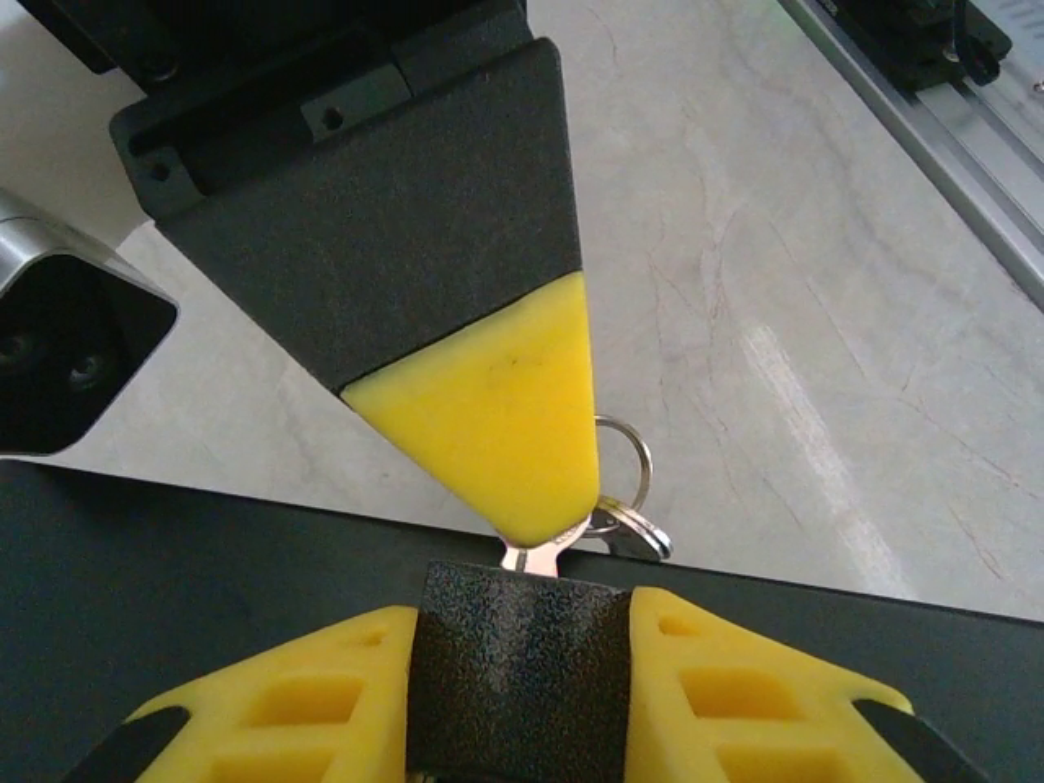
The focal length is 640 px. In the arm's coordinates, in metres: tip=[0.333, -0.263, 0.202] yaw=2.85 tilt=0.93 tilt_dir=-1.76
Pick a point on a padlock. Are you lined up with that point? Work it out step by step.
Padlock: pixel (521, 685)
Where the gripper would land if it went straight down: (518, 636)
Error right in the picture ~ 0.002 m
Error up in the picture ~ -0.007 m
Picture right, in the arm's axes = (cos(yaw), sin(yaw)) = (cos(2.85), sin(2.85)) = (-0.958, 0.287)
Picture up, in the arm's axes = (-sin(yaw), cos(yaw)) = (-0.287, -0.958)
Move = error right * picture right + error up * picture up = 0.002 * (-0.958, 0.287) + (-0.007) * (-0.287, -0.958) = (0.000, 0.007) m
Goal = tip + move = (0.333, -0.263) + (0.000, 0.007) = (0.333, -0.256) m
Length of the move = sqrt(0.000**2 + 0.007**2) = 0.007 m
Lined up (within 0.02 m)? 0.007 < 0.02, so yes
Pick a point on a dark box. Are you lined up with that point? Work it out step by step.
Dark box: pixel (180, 573)
Where the gripper would land if it went straight down: (518, 636)
Error right in the picture ~ -0.058 m
Error up in the picture ~ 0.012 m
Picture right, in the arm's axes = (cos(yaw), sin(yaw)) = (cos(2.85), sin(2.85)) = (-0.958, 0.287)
Picture up, in the arm's axes = (-sin(yaw), cos(yaw)) = (-0.287, -0.958)
Move = error right * picture right + error up * picture up = -0.058 * (-0.958, 0.287) + 0.012 * (-0.287, -0.958) = (0.052, -0.028) m
Goal = tip + move = (0.333, -0.263) + (0.052, -0.028) = (0.385, -0.291) m
Length of the move = sqrt(0.052**2 + (-0.028)**2) = 0.059 m
Lined up (within 0.02 m)? 0.059 >= 0.02, so no
